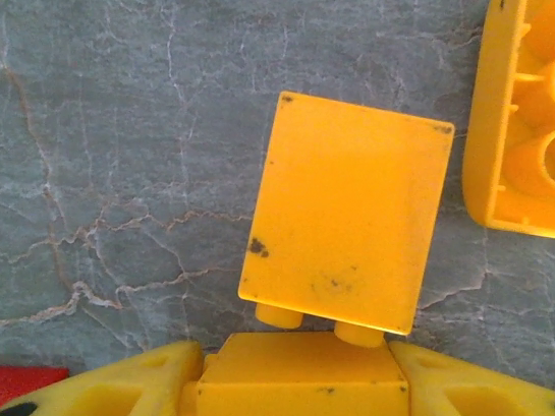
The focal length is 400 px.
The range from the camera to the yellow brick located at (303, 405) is 7 centimetres.
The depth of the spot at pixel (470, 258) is 10 centimetres.
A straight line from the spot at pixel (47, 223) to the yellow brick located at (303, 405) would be 8 centimetres long.
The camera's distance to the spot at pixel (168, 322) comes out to 11 centimetres.
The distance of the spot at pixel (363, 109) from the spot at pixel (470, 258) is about 5 centimetres.
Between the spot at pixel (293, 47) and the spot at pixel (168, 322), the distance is 8 centimetres.
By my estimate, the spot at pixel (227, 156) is 10 centimetres from the camera.
